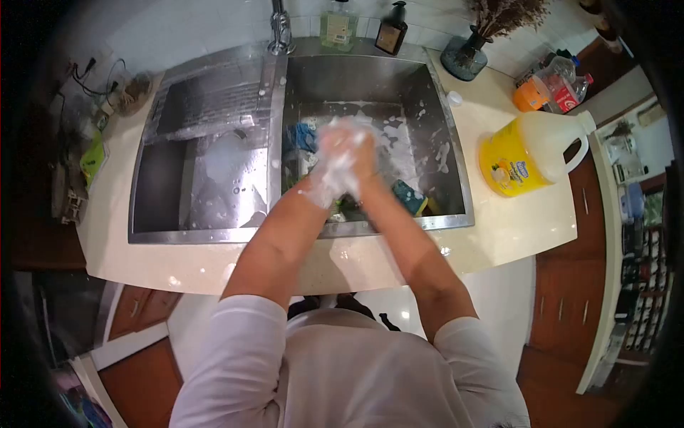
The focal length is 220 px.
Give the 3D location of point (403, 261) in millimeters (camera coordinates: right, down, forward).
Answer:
(87, 68, 315)

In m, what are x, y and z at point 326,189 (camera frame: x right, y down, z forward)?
(-0.027, -0.038, 0.315)

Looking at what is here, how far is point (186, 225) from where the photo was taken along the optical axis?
530mm

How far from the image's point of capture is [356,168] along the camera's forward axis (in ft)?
1.02

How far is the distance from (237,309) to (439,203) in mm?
533

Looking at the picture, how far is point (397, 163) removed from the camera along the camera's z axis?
60.6 cm

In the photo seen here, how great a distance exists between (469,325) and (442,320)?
63 mm

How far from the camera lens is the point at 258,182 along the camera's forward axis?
58.0cm

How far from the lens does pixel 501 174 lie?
35.8cm

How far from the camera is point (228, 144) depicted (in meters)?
0.58

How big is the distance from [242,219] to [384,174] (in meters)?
0.41

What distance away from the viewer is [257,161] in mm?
586

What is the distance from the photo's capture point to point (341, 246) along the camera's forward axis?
0.38 meters

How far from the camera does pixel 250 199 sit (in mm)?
569

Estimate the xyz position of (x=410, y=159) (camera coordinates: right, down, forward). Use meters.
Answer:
(0.193, -0.167, 0.615)

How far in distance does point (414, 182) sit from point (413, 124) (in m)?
0.18
